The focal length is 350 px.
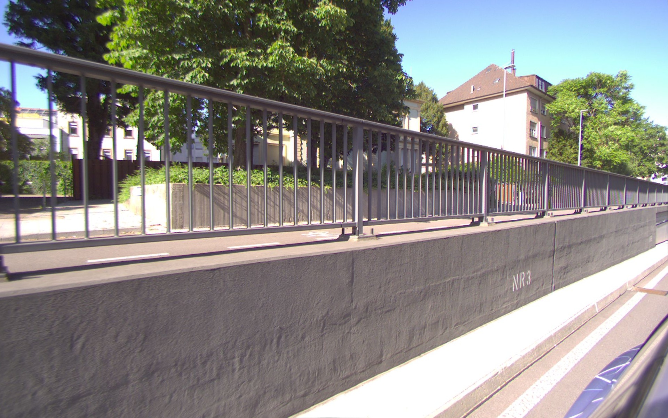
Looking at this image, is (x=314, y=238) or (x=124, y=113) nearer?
(x=124, y=113)

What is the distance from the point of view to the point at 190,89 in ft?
6.79

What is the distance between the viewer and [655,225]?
12251 millimetres

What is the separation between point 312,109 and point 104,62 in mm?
1335

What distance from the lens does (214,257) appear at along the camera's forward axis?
16.6ft

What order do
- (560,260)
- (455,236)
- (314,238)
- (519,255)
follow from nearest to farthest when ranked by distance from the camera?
(455,236)
(519,255)
(560,260)
(314,238)

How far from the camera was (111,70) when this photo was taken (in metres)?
1.79

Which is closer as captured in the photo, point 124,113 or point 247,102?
point 124,113

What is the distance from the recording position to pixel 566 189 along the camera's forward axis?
6.81m

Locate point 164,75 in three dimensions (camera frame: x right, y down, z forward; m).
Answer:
(-0.93, -0.70, 1.94)

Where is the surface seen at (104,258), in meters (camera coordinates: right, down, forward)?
(-3.14, 0.72, 4.83)

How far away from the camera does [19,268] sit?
4.17 meters

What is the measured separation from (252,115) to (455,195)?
8.81 feet

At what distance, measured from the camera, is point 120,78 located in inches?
72.7

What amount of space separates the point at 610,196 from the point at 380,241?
275 inches

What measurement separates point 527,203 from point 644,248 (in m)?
8.84

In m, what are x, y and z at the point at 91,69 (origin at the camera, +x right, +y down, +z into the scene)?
(-1.19, -0.65, 1.72)

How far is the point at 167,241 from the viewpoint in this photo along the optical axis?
631cm

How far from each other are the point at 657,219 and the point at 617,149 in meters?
29.1

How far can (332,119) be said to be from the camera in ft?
9.35

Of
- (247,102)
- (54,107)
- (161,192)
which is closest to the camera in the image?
(54,107)

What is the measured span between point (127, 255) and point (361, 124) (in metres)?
4.07
